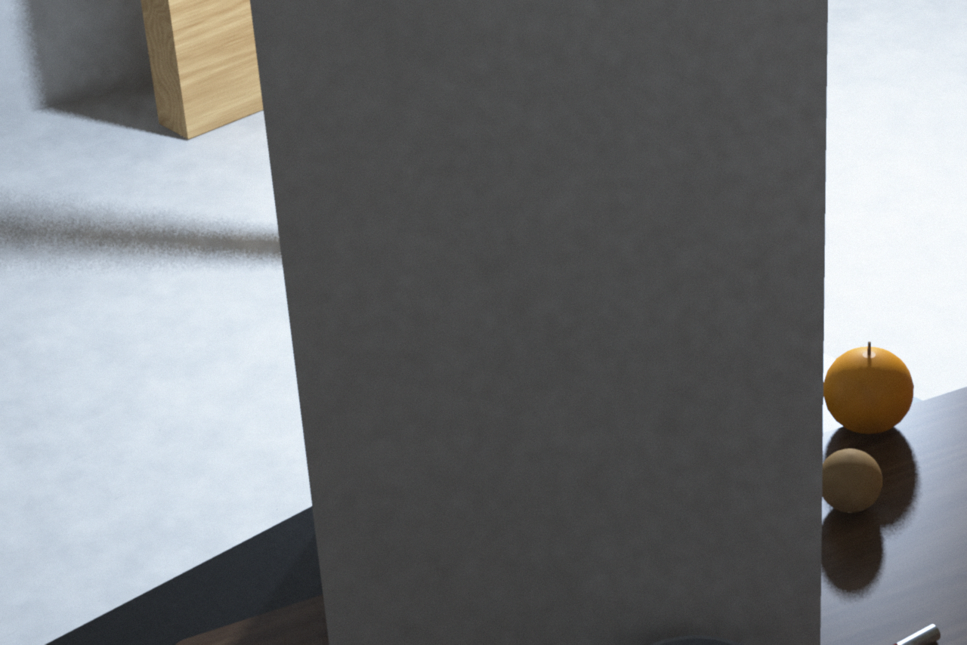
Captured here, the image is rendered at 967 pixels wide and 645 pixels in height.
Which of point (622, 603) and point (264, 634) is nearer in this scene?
point (622, 603)

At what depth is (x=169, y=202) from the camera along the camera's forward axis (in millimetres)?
3452

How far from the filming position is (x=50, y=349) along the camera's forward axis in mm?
3099

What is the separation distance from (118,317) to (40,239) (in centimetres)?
28.5

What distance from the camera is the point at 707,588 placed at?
1291mm

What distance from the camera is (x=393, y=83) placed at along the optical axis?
1.12m

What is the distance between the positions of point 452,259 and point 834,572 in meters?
0.45

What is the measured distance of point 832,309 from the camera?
10.035ft

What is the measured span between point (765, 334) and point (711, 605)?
0.577 ft

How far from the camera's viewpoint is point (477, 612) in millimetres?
1287

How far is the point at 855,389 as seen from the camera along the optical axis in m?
1.61

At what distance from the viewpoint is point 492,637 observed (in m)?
1.30

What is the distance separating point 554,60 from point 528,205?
80 mm

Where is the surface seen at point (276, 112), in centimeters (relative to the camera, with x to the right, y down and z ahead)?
(-10.1, -10.2, 112.6)

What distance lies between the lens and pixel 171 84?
3.60m

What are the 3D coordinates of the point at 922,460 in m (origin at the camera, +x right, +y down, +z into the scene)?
(0.305, 0.096, 1.608)

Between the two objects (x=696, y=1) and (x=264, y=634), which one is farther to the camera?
(x=264, y=634)

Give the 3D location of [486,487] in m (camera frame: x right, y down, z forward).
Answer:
(0.002, 0.089, 1.246)

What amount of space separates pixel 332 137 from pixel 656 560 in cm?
31.4

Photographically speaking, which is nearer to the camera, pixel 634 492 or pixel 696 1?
pixel 696 1

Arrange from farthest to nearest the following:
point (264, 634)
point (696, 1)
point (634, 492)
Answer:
point (264, 634) → point (634, 492) → point (696, 1)

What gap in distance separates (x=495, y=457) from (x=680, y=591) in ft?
0.46

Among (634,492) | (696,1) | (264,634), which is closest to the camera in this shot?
(696,1)
